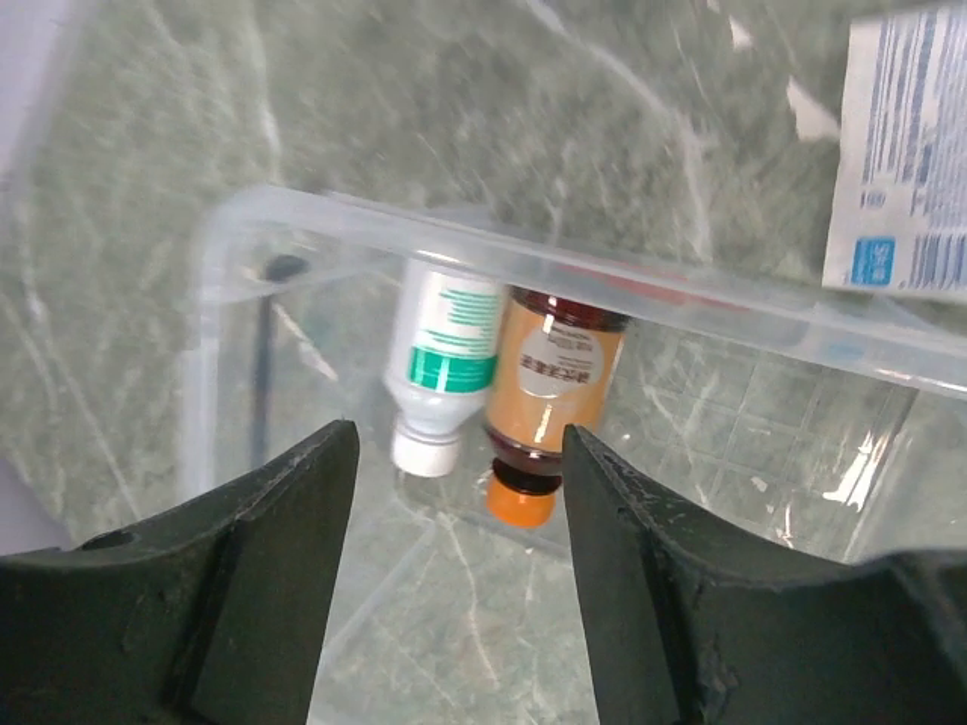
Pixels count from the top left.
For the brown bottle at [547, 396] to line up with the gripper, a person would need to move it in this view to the left.
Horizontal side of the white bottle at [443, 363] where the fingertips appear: right
